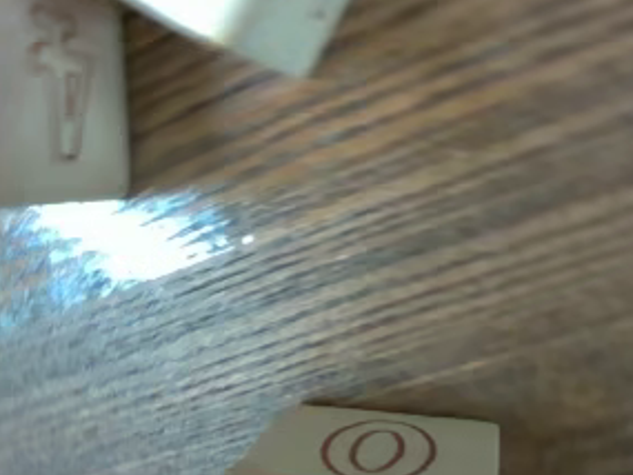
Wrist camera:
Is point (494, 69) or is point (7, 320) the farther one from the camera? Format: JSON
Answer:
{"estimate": "point (7, 320)"}
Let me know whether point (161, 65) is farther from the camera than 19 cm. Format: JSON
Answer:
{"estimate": false}
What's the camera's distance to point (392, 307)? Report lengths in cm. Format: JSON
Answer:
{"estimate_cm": 10.1}
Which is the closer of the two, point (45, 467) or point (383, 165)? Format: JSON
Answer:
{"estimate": "point (383, 165)"}
